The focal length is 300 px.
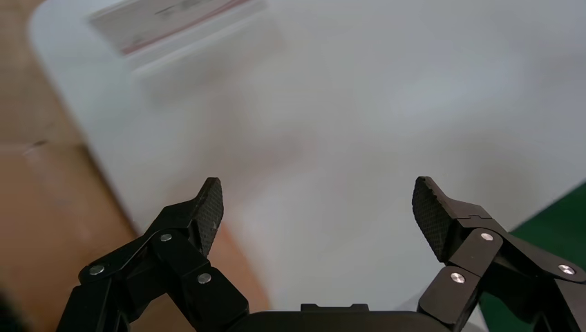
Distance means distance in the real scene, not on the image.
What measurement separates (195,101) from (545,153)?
1.769 ft

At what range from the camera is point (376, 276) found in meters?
0.420

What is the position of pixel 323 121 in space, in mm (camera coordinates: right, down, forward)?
(38, -62, 388)

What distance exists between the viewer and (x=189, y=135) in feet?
1.150

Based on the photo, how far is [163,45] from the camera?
0.341 meters

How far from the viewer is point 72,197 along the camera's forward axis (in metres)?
0.295

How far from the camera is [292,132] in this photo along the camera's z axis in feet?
1.237

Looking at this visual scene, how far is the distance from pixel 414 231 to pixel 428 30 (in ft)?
0.934

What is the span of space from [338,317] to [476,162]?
0.462 meters

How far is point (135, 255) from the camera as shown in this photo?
0.103 metres

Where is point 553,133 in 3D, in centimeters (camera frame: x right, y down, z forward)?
(41.9, -5.8, 48.1)

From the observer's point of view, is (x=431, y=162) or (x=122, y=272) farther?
(x=431, y=162)

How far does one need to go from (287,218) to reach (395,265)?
177 millimetres

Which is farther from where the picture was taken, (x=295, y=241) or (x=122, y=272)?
(x=295, y=241)

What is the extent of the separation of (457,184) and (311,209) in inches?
8.97

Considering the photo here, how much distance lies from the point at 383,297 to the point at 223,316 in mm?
404

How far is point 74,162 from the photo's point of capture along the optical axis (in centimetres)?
31.6

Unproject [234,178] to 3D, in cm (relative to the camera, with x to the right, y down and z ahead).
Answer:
(-7.1, 1.0, 36.1)

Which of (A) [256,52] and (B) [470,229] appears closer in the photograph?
(B) [470,229]

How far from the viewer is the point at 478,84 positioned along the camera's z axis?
0.440 meters

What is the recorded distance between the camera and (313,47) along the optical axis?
38.5 centimetres
